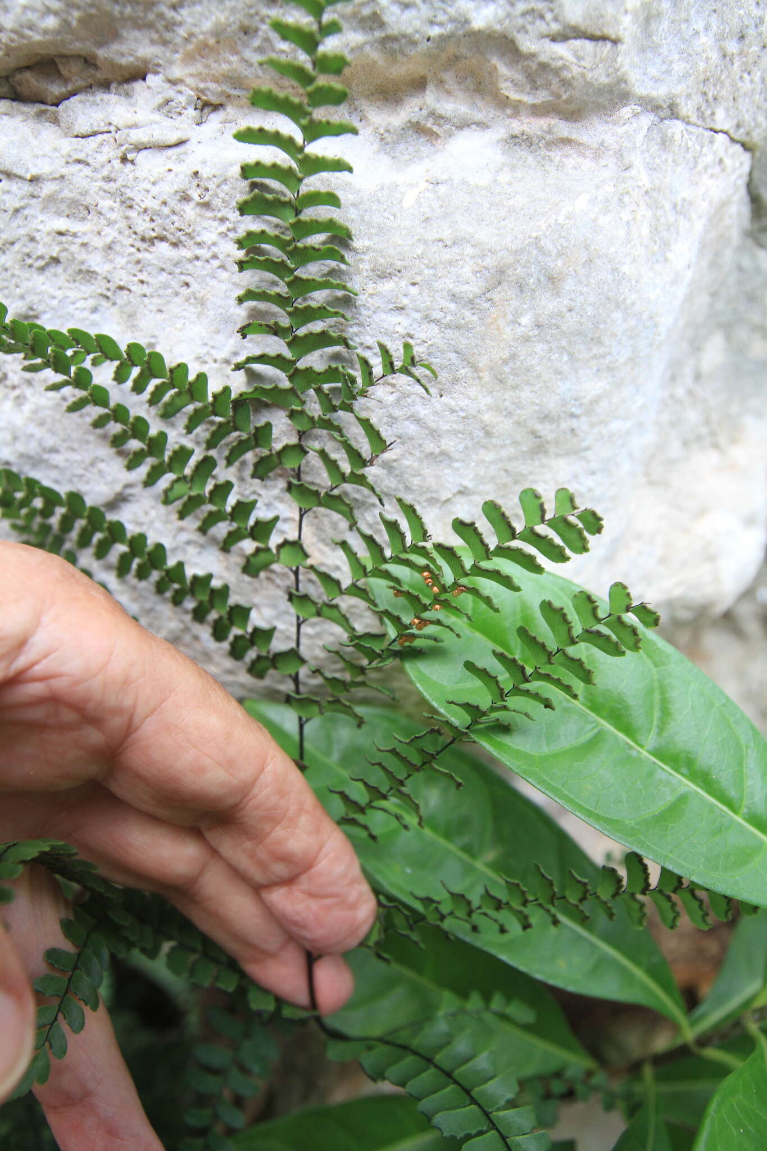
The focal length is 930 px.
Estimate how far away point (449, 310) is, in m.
0.19
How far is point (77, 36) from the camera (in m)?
0.18
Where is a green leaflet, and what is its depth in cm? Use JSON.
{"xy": [469, 855], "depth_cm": 22.5}
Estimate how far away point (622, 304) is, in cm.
19.6
